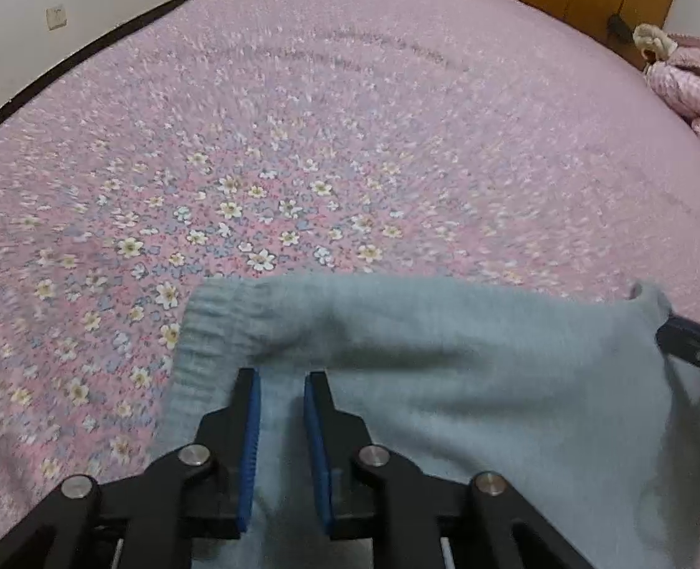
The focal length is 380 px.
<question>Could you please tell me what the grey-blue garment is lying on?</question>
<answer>A pink floral bedspread</answer>
<question>How far does pixel (131, 392) lie from the point of view of this shot? Use cm. Return JSON.</question>
<answer>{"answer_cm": 12.6}</answer>
<question>Estimate the true distance between pixel (318, 415) and the pink flowered bed at (293, 138). Use cm. Return JSON.</question>
<answer>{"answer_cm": 17.4}</answer>
<question>Which would the camera see as farther away: pixel (318, 415) or the pink flowered bed at (293, 138)? Return JSON.</question>
<answer>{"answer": "pink flowered bed at (293, 138)"}</answer>
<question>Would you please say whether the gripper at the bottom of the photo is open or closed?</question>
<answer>The gripper is open, with a gap between its two fingers.</answer>
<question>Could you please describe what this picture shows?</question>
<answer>A black gripper with blue-lined fingers is held over a grey-blue piece of clothing spread on a pink floral fabric surface, with a pale wall and some wooden furniture in the background.</answer>
